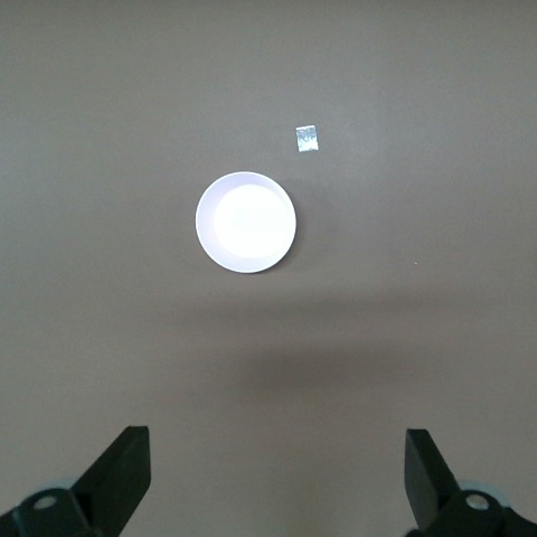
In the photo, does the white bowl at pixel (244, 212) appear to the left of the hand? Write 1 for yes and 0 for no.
1
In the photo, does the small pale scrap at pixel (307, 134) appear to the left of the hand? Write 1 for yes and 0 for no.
0
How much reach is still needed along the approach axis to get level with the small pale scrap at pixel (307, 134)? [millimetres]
~392 mm.
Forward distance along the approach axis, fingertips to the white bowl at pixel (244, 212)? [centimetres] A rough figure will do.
~40 cm.
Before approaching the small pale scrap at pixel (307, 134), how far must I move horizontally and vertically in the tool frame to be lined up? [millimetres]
Right by 10 mm, up by 201 mm.
